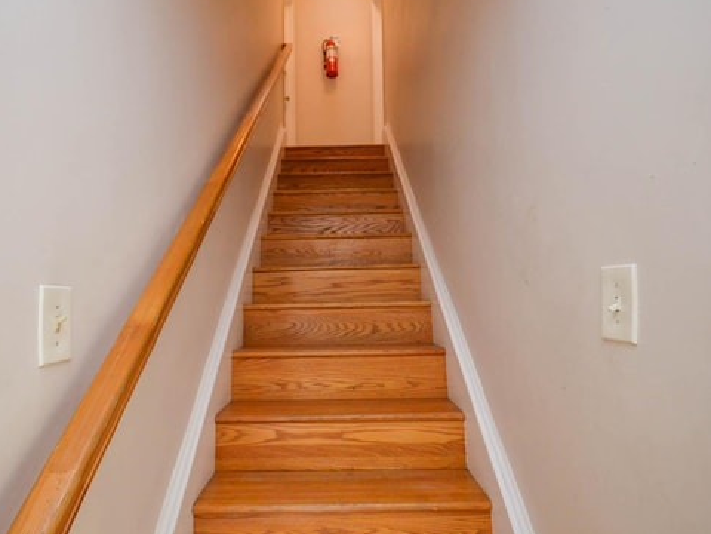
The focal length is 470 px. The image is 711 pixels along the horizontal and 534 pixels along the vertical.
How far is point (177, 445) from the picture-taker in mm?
1118

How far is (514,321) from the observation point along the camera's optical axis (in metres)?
1.10

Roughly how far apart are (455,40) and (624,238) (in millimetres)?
1087

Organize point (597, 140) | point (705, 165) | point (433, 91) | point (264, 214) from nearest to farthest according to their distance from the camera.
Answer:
point (705, 165), point (597, 140), point (433, 91), point (264, 214)

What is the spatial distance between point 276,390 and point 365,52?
11.9 feet

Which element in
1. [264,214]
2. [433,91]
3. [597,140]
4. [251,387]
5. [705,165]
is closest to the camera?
[705,165]

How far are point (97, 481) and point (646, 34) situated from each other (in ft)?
3.40

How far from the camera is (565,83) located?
85cm

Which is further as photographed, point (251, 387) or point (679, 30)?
point (251, 387)

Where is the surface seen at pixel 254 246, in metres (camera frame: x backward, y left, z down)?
(-2.12, 0.46, -0.09)

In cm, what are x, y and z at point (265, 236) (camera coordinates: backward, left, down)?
(-233, 45, -15)

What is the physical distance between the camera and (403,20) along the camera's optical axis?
104 inches

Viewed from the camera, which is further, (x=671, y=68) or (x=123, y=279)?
(x=123, y=279)

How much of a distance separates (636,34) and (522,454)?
85 centimetres

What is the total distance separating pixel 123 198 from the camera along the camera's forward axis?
853mm

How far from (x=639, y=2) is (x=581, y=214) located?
31 cm

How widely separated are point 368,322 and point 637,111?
133 centimetres

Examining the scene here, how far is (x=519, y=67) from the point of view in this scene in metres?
1.04

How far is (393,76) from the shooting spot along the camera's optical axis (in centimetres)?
317

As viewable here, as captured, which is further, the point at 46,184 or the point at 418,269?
the point at 418,269

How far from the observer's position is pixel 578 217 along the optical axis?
2.70ft

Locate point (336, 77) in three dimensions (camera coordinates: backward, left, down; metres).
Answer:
(-4.33, 0.18, -1.72)

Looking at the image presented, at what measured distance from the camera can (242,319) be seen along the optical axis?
5.99 feet
